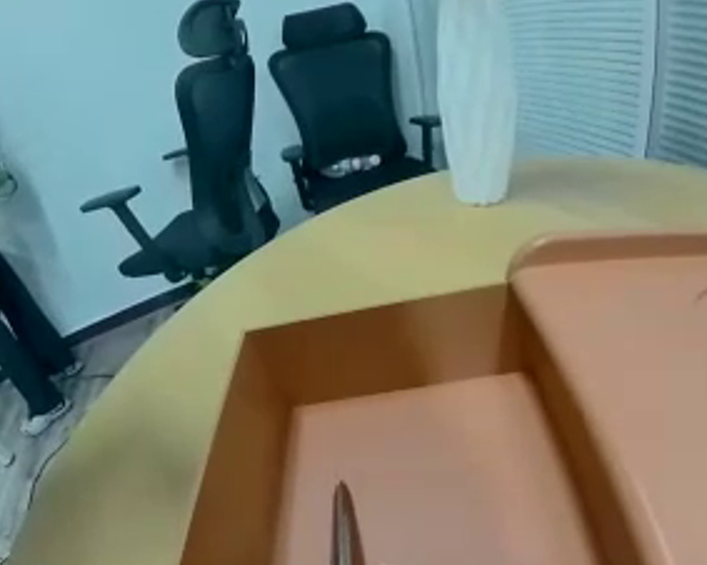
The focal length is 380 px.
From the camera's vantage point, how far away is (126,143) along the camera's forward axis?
1.61 meters

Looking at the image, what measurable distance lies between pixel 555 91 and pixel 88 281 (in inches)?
85.02

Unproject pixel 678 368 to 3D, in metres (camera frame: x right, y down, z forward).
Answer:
(0.101, 0.020, 0.095)

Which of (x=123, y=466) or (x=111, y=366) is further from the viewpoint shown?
(x=111, y=366)

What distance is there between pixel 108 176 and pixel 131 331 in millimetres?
819

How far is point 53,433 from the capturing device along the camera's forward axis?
4.287ft

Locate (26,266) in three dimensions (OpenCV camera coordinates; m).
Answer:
(-1.702, -0.187, 1.657)

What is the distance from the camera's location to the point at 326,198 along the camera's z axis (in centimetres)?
153.3

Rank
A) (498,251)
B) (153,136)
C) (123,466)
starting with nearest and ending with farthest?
1. (123,466)
2. (498,251)
3. (153,136)

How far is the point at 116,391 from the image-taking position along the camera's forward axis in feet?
0.81

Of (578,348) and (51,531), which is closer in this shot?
(578,348)

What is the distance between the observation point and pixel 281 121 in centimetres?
177.7

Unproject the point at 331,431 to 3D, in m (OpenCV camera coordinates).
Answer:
(-0.011, 0.073, 0.176)

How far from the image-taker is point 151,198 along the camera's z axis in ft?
5.75

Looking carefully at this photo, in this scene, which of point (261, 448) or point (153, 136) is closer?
point (261, 448)

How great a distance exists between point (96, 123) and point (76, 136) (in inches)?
4.36

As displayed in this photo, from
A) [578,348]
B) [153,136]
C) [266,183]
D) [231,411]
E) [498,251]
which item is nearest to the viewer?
[578,348]

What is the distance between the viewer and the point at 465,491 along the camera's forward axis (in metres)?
0.13

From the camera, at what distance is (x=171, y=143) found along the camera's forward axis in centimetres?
167.5

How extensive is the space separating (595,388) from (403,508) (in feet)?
0.29

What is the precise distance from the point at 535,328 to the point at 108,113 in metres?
1.98

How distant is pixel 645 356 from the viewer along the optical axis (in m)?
0.10

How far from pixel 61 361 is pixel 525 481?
2176mm
